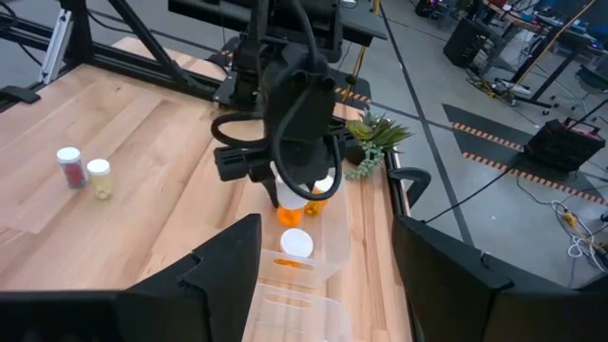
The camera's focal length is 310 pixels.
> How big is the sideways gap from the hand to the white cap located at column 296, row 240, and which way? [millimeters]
It's 17 millimeters to the left.
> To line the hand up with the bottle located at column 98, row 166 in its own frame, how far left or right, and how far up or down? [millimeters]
It's 291 millimeters to the left and 84 millimeters down.
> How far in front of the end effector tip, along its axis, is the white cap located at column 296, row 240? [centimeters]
Around 26.5 centimeters to go.
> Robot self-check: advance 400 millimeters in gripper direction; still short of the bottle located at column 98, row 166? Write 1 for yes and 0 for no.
0
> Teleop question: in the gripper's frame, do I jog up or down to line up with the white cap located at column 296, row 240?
The gripper should go down.
